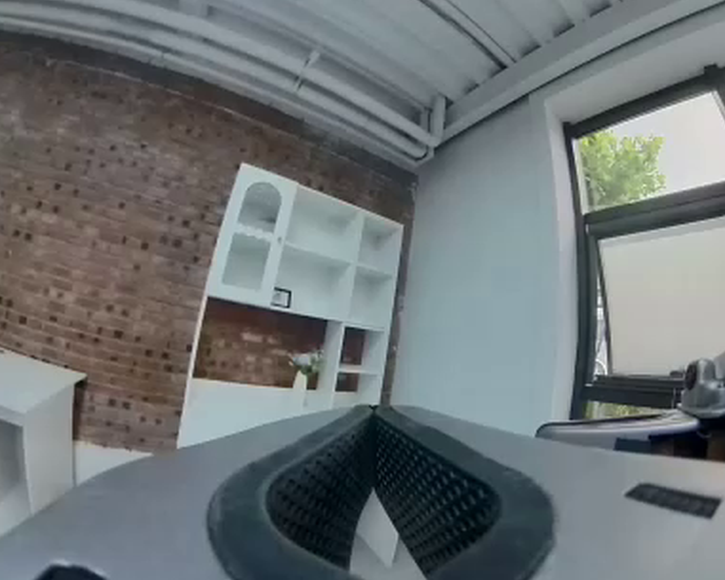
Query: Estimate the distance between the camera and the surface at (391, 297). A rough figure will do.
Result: 5 ft
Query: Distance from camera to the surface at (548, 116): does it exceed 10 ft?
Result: nope
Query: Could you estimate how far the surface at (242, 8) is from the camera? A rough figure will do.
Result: 4 ft
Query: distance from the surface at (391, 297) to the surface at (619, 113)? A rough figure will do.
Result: 6 ft
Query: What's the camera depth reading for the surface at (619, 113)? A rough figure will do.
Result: 4 ft
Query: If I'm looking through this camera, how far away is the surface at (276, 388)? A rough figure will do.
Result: 5 ft
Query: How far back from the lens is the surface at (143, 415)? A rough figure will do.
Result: 4 ft
